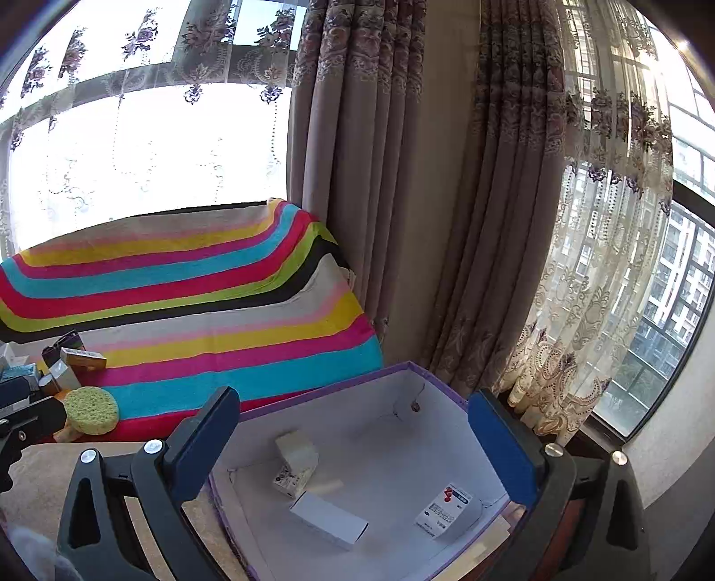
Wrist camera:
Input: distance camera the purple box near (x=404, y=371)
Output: 0.397 metres
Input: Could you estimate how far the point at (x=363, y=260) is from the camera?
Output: 0.628 metres
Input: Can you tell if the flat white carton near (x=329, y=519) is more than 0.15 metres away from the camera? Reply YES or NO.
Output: YES
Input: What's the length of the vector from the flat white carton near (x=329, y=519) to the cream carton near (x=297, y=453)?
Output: 0.090 metres
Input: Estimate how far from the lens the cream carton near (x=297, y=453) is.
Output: 0.296 metres
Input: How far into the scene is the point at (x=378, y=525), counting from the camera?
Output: 0.266 metres
